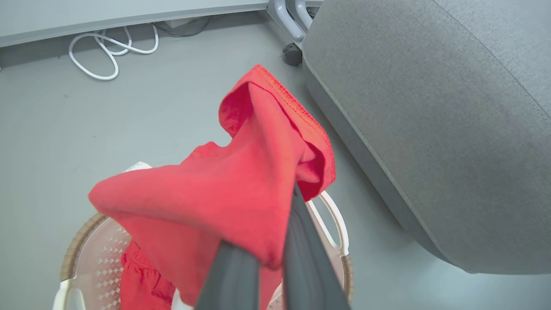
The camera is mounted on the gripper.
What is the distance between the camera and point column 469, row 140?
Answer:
About 27.0 centimetres
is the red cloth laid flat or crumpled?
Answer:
Crumpled and draped
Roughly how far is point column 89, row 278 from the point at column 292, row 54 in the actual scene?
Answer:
About 63.7 centimetres
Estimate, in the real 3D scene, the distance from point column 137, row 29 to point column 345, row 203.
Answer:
About 69.0 centimetres
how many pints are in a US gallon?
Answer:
There are 8 US pints in a US gallon.
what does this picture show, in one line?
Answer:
A gripper holds red fabric over a perforated basket on a grey floor, next to grey upholstered furniture.
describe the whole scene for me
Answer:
A gripper is holding a piece of red fabric above a light-colored basket with perforated sides and handles. A grey upholstered piece of furniture stands on the right, on a grey floor. A white cable lies on the floor near the top left.
